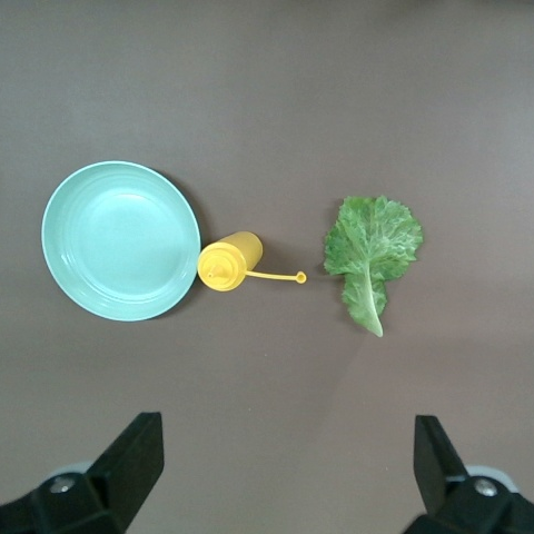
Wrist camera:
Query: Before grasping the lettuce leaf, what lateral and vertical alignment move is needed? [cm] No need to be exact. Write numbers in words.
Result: Eight centimetres right and five centimetres up.
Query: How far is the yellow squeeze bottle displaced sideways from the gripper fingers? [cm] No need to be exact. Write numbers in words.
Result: Seven centimetres left.
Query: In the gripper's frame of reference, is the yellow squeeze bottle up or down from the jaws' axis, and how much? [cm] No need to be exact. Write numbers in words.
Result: Four centimetres up.
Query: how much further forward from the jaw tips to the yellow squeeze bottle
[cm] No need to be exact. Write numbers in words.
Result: Twenty-five centimetres.
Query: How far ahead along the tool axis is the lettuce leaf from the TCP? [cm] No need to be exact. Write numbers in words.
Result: Thirty-eight centimetres.
